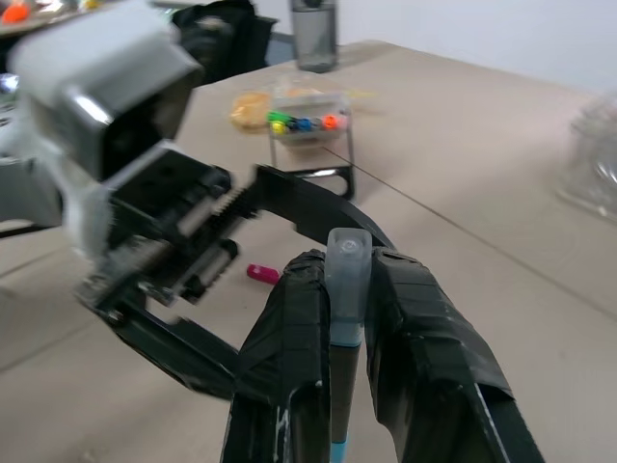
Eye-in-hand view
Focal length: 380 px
Operator: At what distance from the camera does the spot at pixel (x=39, y=205) appear? Roughly is fine. Don't use digits.
Robot: nineteen centimetres
Operator: I'd like the distance from the camera to the spot at pixel (x=403, y=265). Roughly is fine. Don't use digits.
Robot: eight centimetres
Operator: How far back from the lens is the spot at pixel (x=302, y=343)? Roughly is fine. Don't use digits.
Robot: six centimetres
Operator: distance camera the spot at pixel (x=150, y=180)
Roughly is fine. Don't use digits.
Robot: fifteen centimetres
Operator: Give me the depth of the spot at pixel (x=180, y=259). Roughly is fine. Don't use digits.
Robot: sixteen centimetres
Operator: How far is the spot at pixel (x=218, y=269) from where the picture was taken? Roughly is fine. Don't use digits.
Robot: eighteen centimetres
Operator: Less than 12 centimetres from the camera: is that where the spot at pixel (x=599, y=155) is? Return a boolean.
Robot: false
